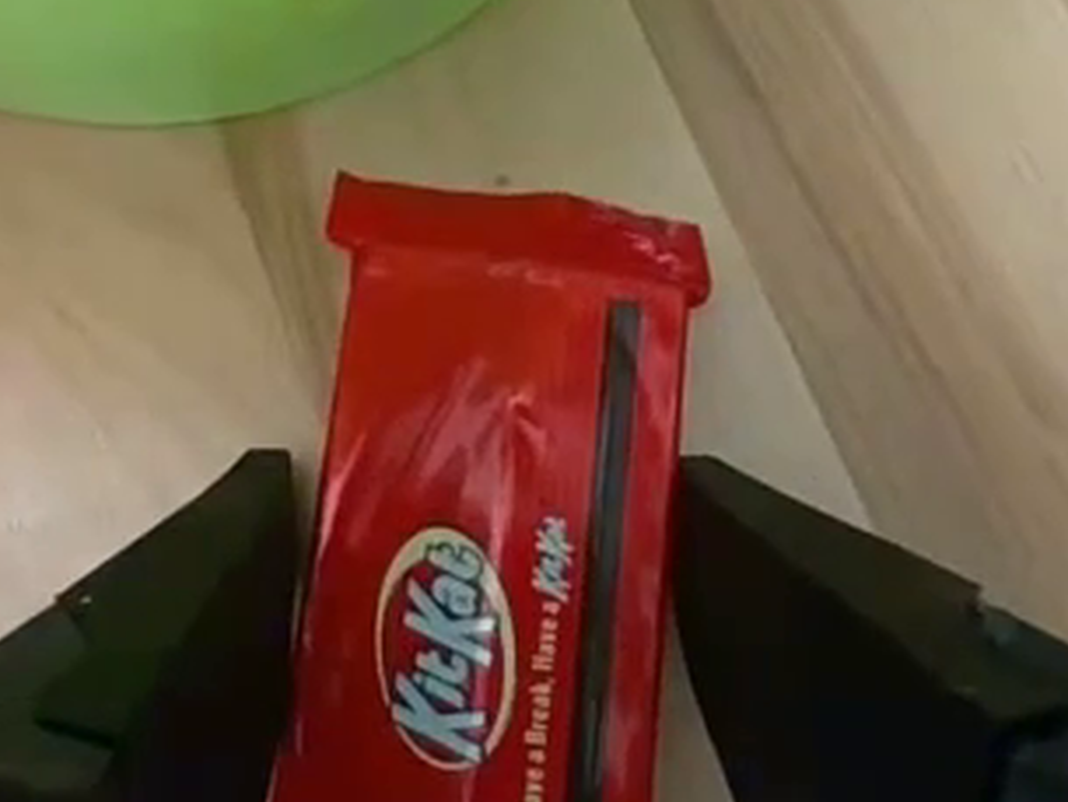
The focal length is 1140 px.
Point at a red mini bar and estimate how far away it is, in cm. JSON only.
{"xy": [460, 796], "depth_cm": 8.8}
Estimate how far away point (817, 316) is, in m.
0.11
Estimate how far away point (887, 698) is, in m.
0.07
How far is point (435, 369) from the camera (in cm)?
9.5
